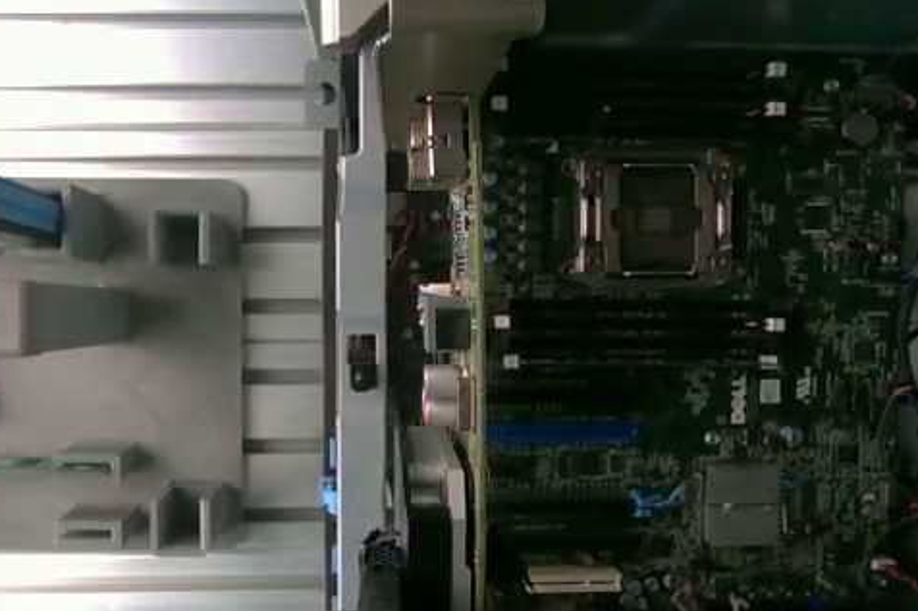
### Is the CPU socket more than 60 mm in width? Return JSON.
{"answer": true}

